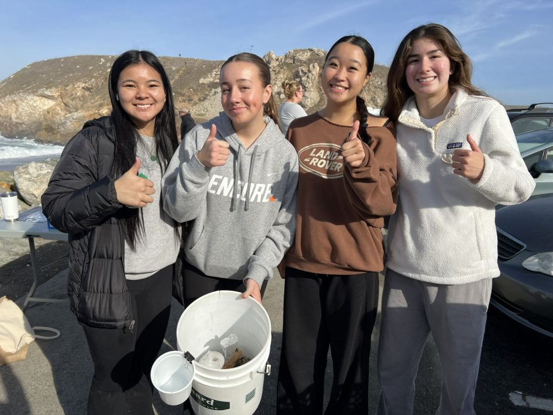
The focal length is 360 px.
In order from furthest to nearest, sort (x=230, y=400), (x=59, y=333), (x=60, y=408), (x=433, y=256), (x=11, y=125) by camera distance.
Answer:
(x=11, y=125), (x=59, y=333), (x=60, y=408), (x=433, y=256), (x=230, y=400)

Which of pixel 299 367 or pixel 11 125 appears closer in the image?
pixel 299 367

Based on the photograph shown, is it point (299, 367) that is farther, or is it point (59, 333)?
point (59, 333)

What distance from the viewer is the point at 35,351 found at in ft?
10.0

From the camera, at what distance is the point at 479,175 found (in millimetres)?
1560

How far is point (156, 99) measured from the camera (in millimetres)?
1973

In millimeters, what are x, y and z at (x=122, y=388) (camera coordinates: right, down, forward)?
(-831, 976, 1933)

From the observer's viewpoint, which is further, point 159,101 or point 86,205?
point 159,101

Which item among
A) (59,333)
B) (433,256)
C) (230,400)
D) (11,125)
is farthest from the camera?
(11,125)

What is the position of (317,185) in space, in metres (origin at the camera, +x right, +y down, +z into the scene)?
(0.22, -0.12, 1.92)

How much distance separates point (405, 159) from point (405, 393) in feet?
4.34

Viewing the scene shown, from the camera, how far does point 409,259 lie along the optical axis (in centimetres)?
187

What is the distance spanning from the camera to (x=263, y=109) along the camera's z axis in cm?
210

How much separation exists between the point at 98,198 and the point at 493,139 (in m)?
1.81

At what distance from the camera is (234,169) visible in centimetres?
193

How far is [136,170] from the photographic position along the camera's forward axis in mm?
1671

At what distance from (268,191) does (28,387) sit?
2371 millimetres

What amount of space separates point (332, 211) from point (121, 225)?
1.09m

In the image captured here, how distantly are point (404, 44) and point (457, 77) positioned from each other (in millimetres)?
330

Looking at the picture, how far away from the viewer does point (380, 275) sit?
14.7 ft

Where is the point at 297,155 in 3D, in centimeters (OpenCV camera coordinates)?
(11, -29, 198)

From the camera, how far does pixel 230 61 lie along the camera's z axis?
1.89m

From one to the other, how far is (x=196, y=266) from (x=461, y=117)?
1571 millimetres
